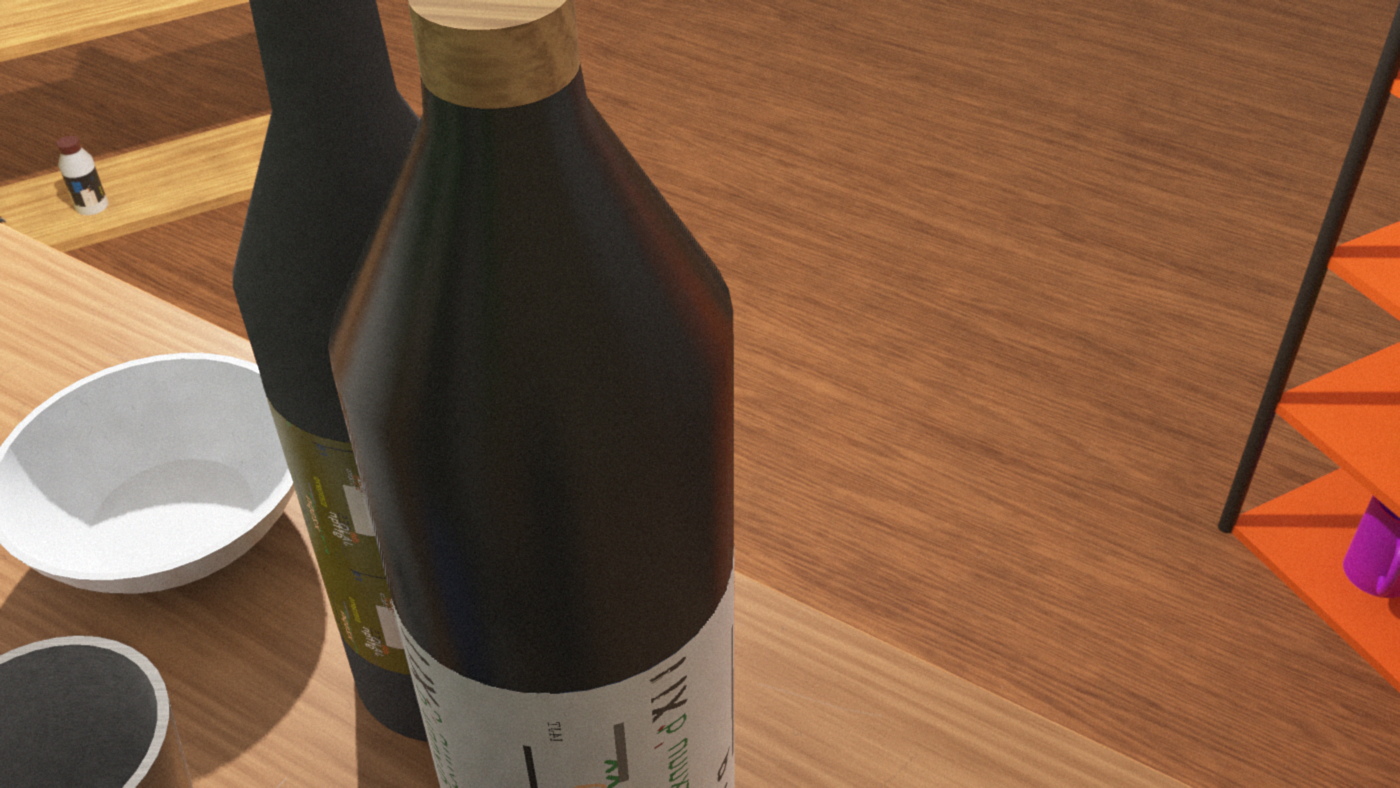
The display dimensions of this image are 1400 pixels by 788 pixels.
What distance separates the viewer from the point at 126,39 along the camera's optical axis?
252.4cm

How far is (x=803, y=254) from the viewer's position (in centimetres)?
205.0

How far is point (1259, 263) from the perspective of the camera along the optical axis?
2017 mm

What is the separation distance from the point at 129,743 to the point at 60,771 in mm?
22

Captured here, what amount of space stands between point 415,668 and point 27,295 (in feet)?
1.417

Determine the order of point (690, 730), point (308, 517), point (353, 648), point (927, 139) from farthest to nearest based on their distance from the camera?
1. point (927, 139)
2. point (353, 648)
3. point (308, 517)
4. point (690, 730)

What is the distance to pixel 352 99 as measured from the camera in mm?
356

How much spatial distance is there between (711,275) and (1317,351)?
1.765 m

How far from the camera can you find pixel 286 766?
50.2cm

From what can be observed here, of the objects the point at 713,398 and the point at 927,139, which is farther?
the point at 927,139

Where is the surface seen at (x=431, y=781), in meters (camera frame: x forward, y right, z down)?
(0.496, -0.092, 0.133)

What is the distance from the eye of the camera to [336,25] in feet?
1.126

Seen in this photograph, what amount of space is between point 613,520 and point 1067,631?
4.423ft

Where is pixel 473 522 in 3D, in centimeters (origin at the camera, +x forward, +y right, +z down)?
(29.7, -4.7, 2.6)

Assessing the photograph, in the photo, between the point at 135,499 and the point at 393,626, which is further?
the point at 135,499

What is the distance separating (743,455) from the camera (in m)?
1.763

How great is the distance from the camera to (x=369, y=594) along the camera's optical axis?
0.454 metres
